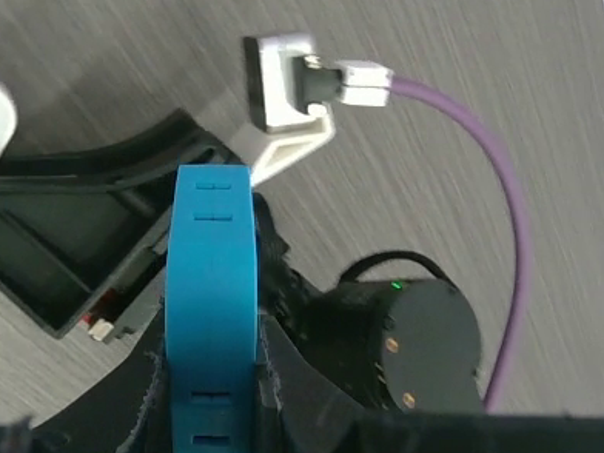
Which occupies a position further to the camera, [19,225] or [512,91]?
[512,91]

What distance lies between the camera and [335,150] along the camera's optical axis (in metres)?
0.423

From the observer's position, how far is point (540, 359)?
0.697 metres

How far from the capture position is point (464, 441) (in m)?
0.034

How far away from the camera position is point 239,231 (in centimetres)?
12.3

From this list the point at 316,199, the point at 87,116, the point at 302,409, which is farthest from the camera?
the point at 316,199

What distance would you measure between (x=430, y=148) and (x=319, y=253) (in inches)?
5.18

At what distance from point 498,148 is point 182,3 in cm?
32.9

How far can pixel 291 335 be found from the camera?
0.268 m

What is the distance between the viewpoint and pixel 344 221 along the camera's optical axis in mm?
443

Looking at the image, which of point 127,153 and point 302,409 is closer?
point 302,409

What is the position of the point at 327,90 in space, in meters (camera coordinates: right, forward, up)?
(0.010, 0.258, 0.057)

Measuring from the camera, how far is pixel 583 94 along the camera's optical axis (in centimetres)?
63.3

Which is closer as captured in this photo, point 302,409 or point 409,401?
point 302,409

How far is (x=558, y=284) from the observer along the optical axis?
68.6cm

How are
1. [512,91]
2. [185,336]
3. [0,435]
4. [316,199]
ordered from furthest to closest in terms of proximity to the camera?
[512,91] → [316,199] → [185,336] → [0,435]

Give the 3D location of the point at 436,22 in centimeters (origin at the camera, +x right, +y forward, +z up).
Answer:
(9.8, 46.5, 15.1)

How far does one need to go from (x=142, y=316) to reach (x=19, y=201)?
68mm

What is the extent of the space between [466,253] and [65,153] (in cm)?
38.3

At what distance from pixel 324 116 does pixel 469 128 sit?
26.4 centimetres

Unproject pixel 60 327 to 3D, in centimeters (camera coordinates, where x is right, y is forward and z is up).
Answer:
(-9.5, 22.8, -4.0)

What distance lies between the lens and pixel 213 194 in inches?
5.23

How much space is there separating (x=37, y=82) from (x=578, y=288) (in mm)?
638
